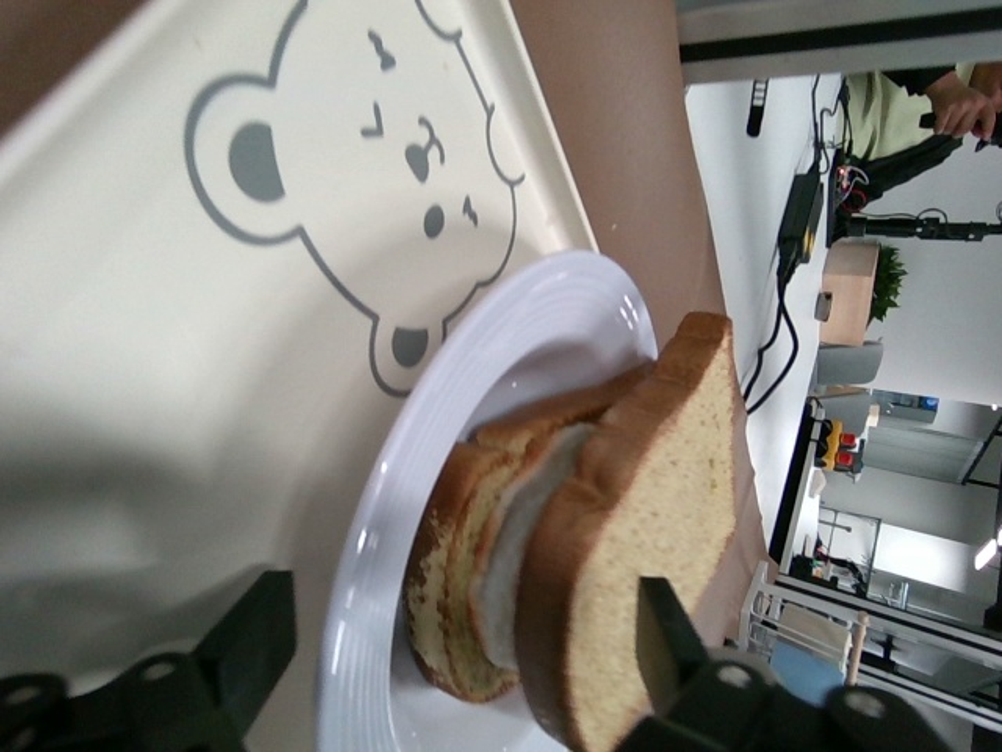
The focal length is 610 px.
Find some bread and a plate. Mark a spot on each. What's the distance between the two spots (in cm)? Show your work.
Bread: at (645, 508), depth ≈ 19.6 cm
Plate: at (565, 325), depth ≈ 20.9 cm
Difference in the image plane ≈ 6.5 cm
Depth difference = 20.9 - 19.6 = 1.3 cm
Distance = √(difference in the image plane² + depth difference²) = √(6.5² + 1.3²) = 6.6 cm
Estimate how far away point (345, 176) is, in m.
0.156
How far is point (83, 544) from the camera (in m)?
0.116
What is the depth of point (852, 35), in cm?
26.0
